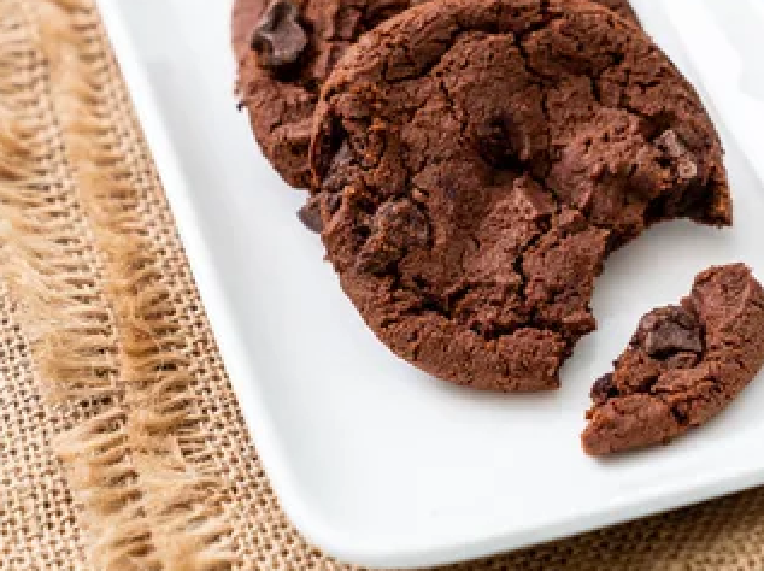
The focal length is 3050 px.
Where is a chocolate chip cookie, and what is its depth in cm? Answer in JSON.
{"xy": [500, 177], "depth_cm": 55.9}
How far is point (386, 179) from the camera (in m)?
0.550
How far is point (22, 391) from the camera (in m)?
0.560
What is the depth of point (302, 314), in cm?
55.6
